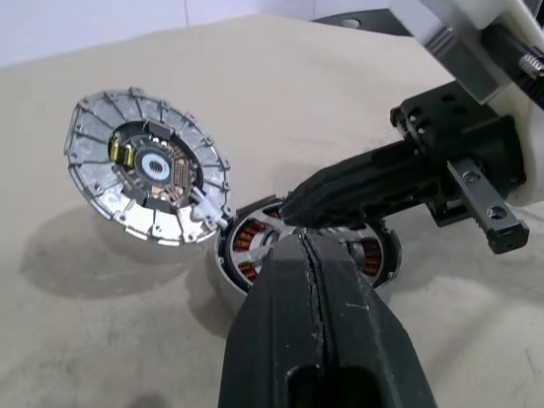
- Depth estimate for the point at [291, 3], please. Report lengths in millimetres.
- About 916 millimetres
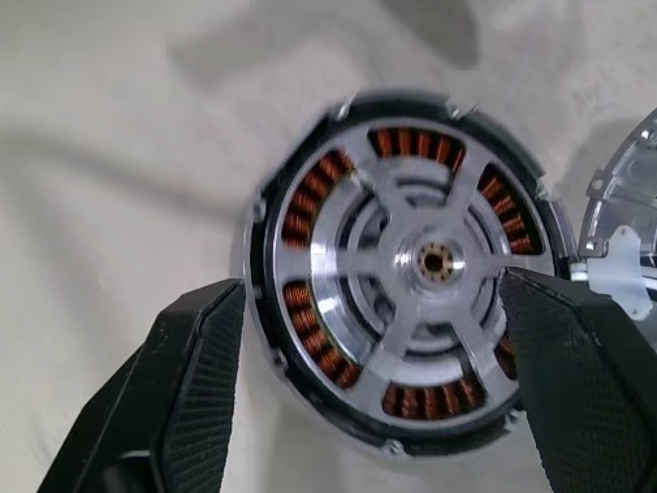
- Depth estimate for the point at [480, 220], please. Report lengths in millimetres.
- About 150 millimetres
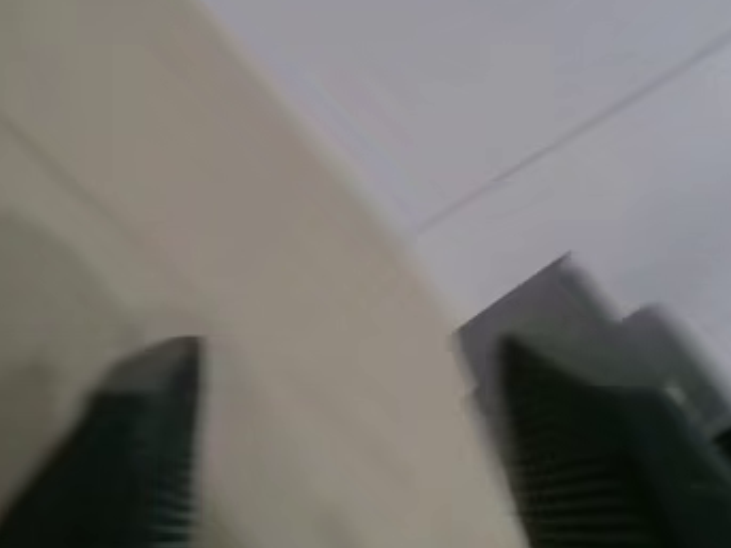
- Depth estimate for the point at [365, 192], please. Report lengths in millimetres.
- About 775 millimetres
